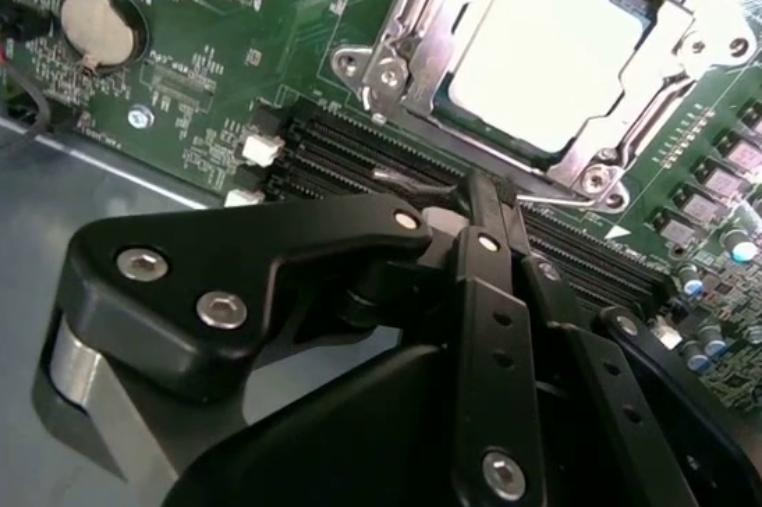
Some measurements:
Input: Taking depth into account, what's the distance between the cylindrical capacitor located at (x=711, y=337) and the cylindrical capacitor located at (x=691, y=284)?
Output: 3 cm
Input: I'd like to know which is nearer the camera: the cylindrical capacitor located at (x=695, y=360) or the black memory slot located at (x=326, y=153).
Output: the black memory slot
